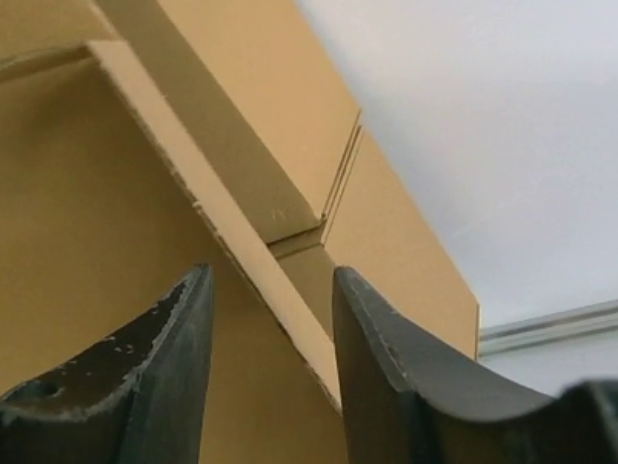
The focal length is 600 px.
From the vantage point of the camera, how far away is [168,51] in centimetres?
40.3

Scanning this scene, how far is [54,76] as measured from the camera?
0.181m

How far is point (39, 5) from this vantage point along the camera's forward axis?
0.557 feet

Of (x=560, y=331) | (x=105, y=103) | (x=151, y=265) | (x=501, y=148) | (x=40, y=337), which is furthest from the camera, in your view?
(x=560, y=331)

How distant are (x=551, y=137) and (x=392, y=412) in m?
0.596

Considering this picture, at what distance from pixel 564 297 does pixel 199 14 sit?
0.579 metres

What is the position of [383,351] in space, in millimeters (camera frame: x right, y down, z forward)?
(11, 18, 92)

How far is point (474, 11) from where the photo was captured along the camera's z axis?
1.757 ft

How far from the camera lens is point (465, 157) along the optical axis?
650 millimetres

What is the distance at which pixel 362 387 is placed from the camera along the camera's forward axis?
10.0cm

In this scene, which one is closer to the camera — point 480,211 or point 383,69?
point 383,69

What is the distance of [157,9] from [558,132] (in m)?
0.414

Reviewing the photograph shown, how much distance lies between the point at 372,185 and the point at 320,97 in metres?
0.096

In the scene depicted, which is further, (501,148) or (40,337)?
(501,148)

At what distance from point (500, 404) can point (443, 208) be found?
2.234ft

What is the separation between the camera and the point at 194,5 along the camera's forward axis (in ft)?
1.363

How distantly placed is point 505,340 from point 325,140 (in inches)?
17.35

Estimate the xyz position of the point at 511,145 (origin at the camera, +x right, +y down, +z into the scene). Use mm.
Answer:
(208, -90, 627)

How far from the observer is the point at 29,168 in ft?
0.658

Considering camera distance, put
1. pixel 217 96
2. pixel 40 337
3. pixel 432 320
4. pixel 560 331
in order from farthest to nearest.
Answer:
pixel 560 331 > pixel 432 320 > pixel 217 96 > pixel 40 337

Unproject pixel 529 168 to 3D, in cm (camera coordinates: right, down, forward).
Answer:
(23.2, -6.8, 64.2)

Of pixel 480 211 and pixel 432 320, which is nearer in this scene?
pixel 432 320

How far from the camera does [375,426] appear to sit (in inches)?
3.42
